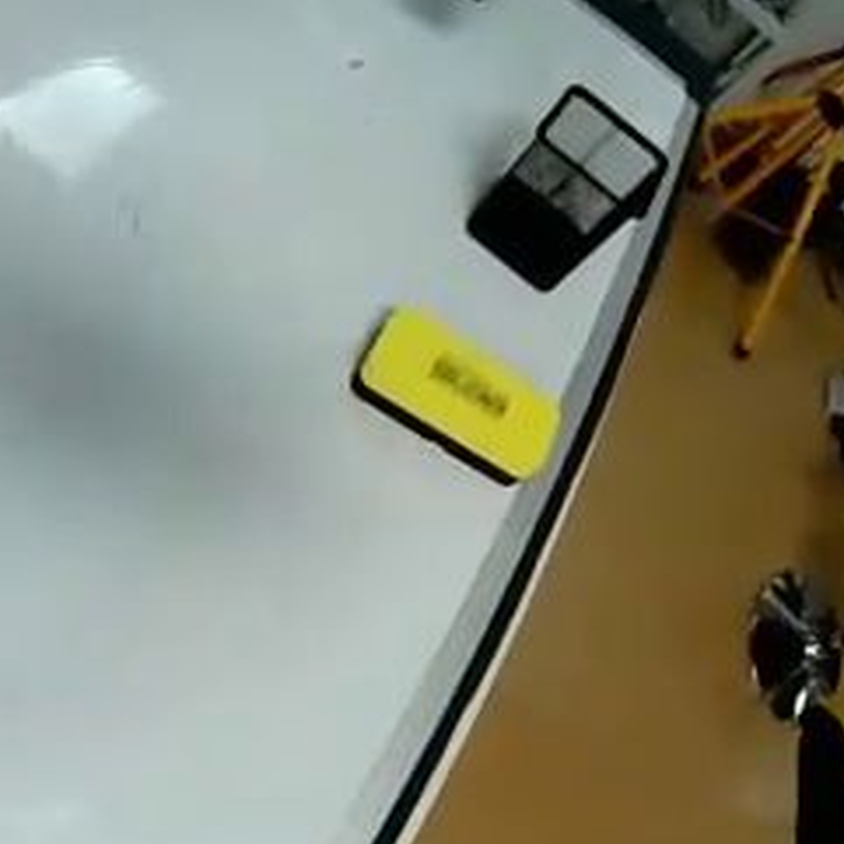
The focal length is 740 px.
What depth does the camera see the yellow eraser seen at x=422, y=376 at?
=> ~38.0 cm
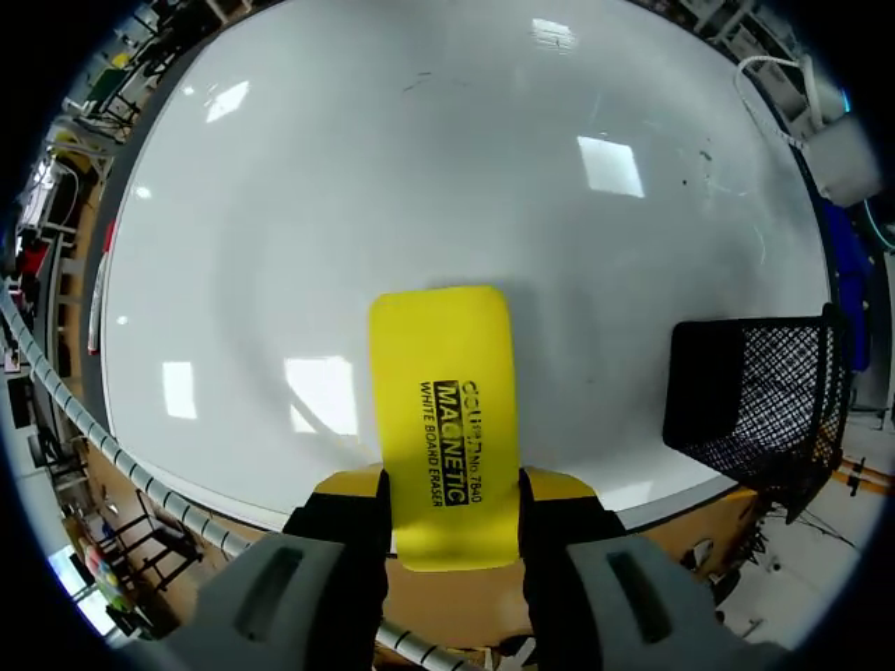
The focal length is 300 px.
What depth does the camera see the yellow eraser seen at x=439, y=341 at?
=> ~9.6 cm
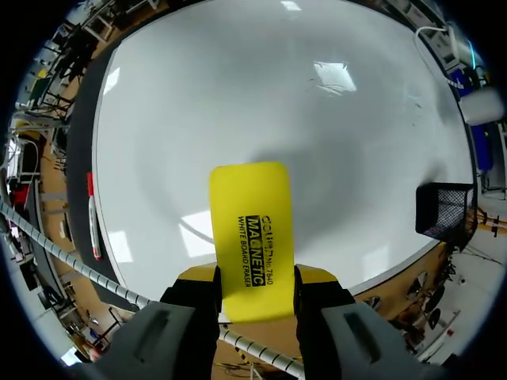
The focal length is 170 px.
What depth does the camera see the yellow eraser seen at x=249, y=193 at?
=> ~9.7 cm
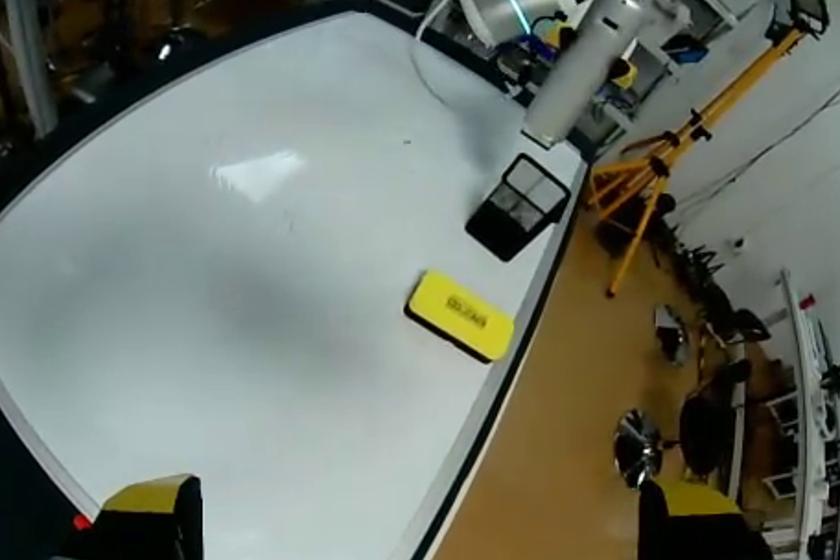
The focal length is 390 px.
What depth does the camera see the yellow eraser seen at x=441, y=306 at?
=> ~38.0 cm
